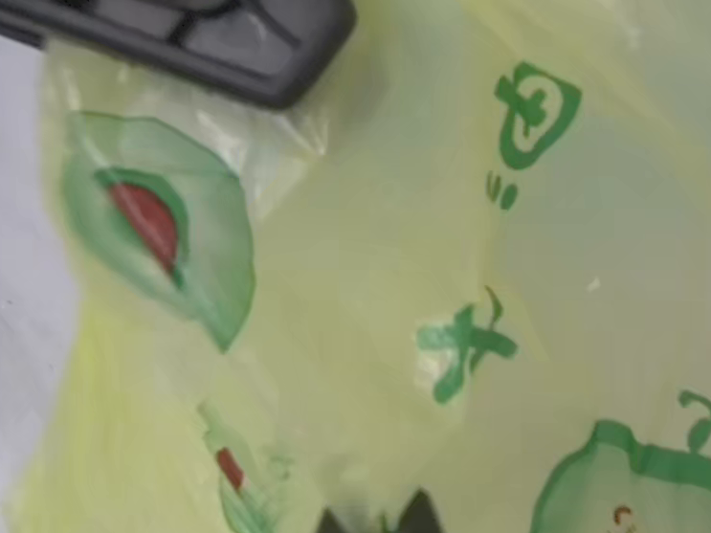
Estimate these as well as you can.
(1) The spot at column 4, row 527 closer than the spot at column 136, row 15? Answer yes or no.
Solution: No.
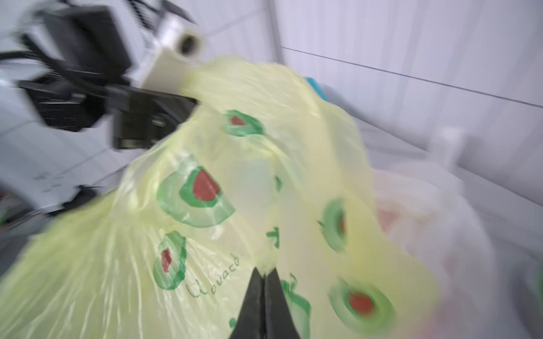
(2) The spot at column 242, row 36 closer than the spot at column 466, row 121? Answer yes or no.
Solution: No.
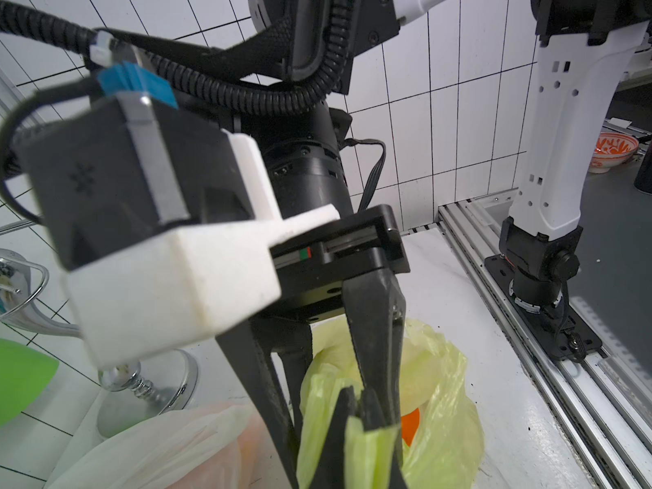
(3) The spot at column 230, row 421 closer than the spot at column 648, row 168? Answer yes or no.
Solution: Yes.
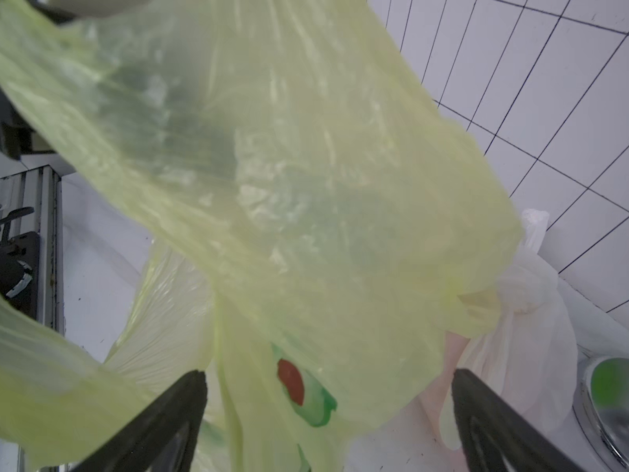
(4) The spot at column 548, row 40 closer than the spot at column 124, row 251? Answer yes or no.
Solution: Yes.
